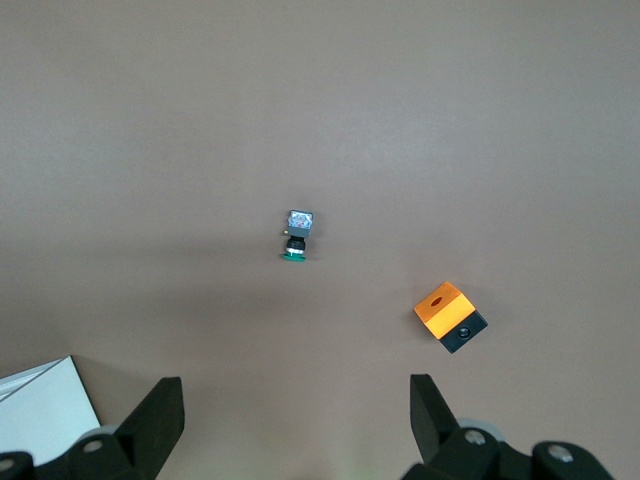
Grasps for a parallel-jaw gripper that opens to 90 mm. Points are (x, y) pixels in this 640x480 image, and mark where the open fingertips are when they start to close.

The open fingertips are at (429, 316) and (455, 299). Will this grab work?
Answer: No

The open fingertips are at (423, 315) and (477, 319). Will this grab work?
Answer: No

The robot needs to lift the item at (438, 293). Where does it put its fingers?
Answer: [[428, 335], [473, 298]]

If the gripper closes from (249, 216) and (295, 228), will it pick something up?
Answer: No

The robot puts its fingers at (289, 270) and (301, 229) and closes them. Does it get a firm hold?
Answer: No

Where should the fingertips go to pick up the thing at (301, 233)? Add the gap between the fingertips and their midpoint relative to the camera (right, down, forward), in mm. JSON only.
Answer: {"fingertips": [[282, 231], [314, 237]], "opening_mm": 52, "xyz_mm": [-38, -11, 618]}

